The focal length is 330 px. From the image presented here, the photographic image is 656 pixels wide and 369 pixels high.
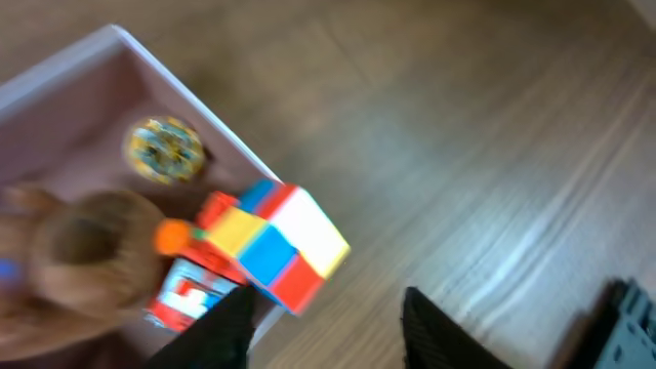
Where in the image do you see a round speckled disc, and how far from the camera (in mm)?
(164, 149), 248 mm

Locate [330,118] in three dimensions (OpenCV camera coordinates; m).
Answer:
(0.002, -0.067, 0.331)

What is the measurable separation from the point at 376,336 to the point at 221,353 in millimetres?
252

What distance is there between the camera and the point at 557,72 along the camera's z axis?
440 mm

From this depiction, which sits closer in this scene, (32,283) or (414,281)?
(32,283)

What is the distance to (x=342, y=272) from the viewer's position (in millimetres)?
299

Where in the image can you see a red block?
[212,257]

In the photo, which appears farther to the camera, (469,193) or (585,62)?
(585,62)

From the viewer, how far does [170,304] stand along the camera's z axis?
0.194 m

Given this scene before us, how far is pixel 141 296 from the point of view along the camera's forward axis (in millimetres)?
188

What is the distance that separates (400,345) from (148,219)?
234 mm

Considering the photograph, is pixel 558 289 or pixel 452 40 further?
pixel 452 40

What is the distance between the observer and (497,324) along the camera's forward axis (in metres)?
0.329

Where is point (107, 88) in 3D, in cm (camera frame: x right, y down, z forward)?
(-15.2, -6.6, 22.6)

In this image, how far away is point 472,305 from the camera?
326 mm

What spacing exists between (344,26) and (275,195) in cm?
25.8

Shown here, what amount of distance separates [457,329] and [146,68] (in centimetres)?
23.9

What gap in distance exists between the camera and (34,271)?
0.559 ft

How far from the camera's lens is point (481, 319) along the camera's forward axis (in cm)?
32.5
